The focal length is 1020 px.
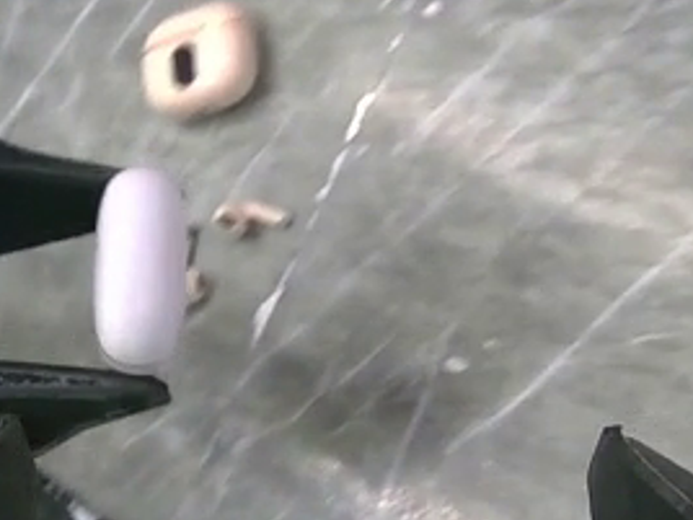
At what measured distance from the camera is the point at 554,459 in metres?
0.36

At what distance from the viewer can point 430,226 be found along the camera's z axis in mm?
395

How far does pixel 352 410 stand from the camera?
1.300 feet

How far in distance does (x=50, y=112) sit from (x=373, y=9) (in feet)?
0.58

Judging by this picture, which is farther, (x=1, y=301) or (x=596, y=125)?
(x=1, y=301)

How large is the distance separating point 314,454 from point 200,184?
5.16 inches

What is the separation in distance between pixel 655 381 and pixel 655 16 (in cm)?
13.0

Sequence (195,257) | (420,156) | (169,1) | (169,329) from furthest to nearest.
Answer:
(169,1) → (195,257) → (420,156) → (169,329)

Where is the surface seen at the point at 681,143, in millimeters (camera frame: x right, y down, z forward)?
(116, -40, 357)

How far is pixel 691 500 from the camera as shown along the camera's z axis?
110 millimetres

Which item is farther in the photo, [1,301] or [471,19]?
[1,301]

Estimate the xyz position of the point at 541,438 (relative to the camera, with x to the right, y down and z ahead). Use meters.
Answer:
(0.069, 0.064, 0.359)

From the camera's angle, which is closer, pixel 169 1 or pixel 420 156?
pixel 420 156

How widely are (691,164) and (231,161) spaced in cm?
19.3

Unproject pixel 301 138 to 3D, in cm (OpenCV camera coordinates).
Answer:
(-1.9, -5.0, 43.0)

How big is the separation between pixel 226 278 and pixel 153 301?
0.18m

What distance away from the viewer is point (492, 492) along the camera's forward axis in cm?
36.4

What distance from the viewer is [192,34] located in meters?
0.44

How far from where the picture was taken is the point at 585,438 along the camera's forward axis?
352 millimetres

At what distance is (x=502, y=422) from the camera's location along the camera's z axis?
1.205ft

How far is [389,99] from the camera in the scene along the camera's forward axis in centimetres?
41.4

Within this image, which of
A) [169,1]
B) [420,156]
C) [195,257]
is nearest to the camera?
[420,156]

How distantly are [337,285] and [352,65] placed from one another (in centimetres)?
9.2
